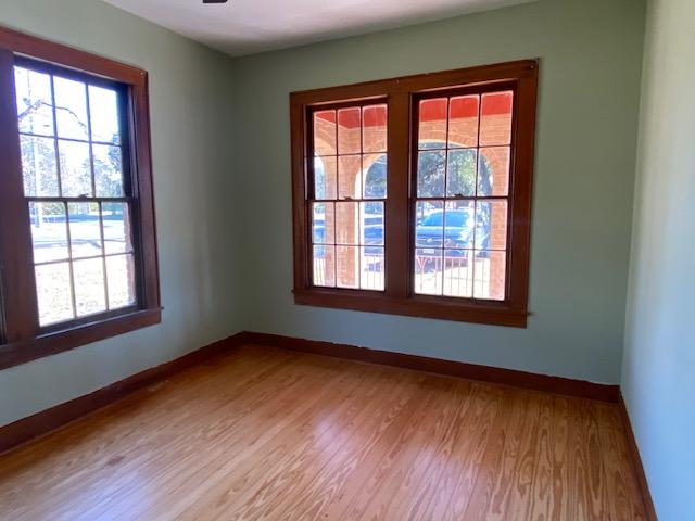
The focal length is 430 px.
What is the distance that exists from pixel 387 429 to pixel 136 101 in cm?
288

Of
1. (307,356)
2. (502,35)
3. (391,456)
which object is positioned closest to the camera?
(391,456)

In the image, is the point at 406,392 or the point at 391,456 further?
the point at 406,392

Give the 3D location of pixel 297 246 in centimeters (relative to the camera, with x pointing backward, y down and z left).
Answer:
(-398, -13, 47)

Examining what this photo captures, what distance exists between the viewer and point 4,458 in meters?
2.39

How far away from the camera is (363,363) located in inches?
150

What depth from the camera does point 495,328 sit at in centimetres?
328

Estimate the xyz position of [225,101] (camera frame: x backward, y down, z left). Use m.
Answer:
(-3.99, -1.47, 1.13)

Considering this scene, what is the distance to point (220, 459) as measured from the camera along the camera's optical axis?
2385mm

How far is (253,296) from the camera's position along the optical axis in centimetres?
426

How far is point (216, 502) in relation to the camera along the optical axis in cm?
204

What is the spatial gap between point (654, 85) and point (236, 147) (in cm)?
327

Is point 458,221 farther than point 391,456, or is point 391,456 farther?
point 458,221

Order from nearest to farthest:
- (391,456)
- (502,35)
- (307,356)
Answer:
(391,456) → (502,35) → (307,356)

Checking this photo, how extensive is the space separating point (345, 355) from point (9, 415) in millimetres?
2390

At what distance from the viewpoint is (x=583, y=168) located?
9.54 ft

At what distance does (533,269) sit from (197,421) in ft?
8.35

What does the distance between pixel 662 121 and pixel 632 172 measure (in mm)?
745

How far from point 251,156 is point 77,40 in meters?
1.62

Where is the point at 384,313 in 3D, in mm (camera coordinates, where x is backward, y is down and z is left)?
(-3689, 450, -320)

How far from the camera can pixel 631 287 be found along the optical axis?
2.74 metres

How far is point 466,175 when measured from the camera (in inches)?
130

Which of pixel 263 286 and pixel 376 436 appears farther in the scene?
pixel 263 286
